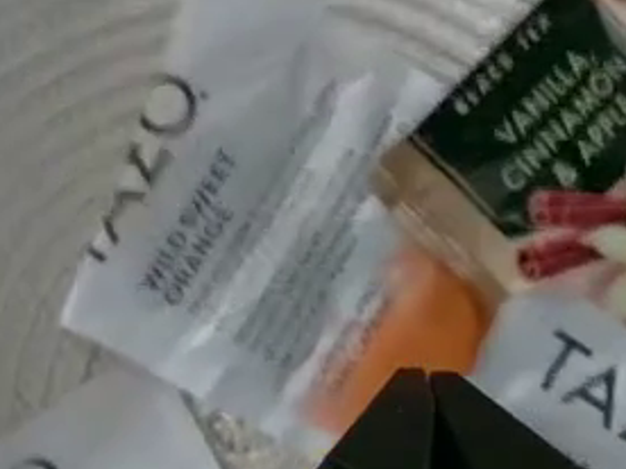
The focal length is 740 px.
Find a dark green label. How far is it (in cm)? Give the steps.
Position in the image: (536, 128)
Opposite edges: (490, 54), (615, 179)
Size in the image = √((615 − 490)² + (179 − 54)²) = 177 px
Real size ≈ 3.0 cm
Depth = focal length × real size ÷ size in the image = 740 × 3.0 ÷ 177 = 12.5 cm
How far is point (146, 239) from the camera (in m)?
0.130
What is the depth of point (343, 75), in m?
0.133
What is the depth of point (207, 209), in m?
0.130
